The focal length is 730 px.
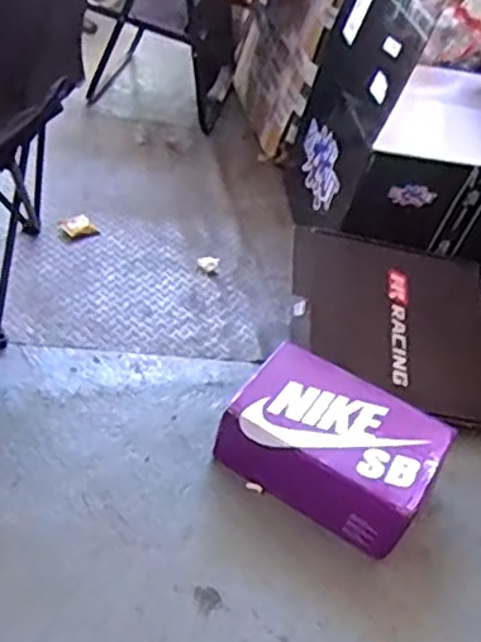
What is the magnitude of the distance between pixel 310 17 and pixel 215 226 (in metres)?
0.616

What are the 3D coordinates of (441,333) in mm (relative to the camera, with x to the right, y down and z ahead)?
(377, 27, 1474)

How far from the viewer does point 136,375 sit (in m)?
1.309

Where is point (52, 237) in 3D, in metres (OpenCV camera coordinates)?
(-0.417, -0.185, 1.576)

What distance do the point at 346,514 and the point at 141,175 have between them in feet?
3.510

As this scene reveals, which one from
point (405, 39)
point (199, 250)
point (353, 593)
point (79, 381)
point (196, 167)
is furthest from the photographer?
point (196, 167)

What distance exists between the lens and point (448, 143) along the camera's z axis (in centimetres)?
151.0

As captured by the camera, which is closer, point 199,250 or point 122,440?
point 122,440

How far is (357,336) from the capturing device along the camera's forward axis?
1409mm

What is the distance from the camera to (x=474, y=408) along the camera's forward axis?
4.650ft

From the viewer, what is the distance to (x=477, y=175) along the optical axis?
1.464 m

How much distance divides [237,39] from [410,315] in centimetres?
126.3

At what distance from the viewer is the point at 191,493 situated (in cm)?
114.0

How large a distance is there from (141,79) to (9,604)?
1.917 metres

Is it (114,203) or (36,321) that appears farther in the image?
(114,203)

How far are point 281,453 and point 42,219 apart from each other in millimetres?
815

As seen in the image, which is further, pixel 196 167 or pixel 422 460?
pixel 196 167

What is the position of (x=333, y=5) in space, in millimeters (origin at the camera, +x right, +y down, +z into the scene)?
(206, -734, 1798)

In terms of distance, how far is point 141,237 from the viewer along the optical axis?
1653 millimetres

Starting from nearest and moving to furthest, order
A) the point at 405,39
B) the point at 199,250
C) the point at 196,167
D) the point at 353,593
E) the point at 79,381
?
the point at 353,593, the point at 79,381, the point at 405,39, the point at 199,250, the point at 196,167

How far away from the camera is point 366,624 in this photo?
1041mm

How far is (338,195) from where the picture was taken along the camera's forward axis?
5.225 feet

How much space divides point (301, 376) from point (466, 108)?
78.1 centimetres
